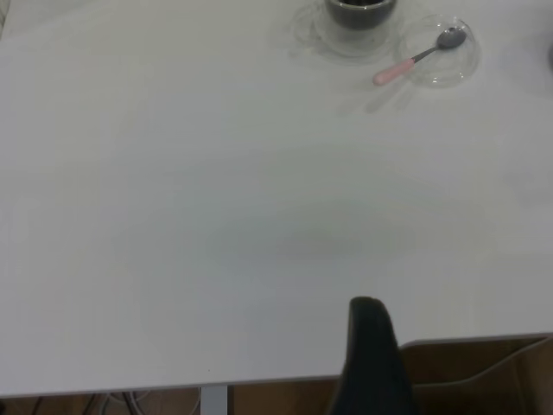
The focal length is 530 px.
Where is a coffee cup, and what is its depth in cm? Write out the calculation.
Location: (359, 13)
Opposite edges: (330, 14), (389, 14)
Size in pixels = 389 − 330 = 59 px
True size ≈ 5.9 cm
Depth = focal length × true size ÷ size in pixels = 530 × 5.9 ÷ 59 = 53.0 cm
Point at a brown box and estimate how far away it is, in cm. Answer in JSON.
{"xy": [483, 373], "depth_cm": 115.1}
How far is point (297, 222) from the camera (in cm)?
51.1
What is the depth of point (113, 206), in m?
0.534
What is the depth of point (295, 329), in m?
0.468
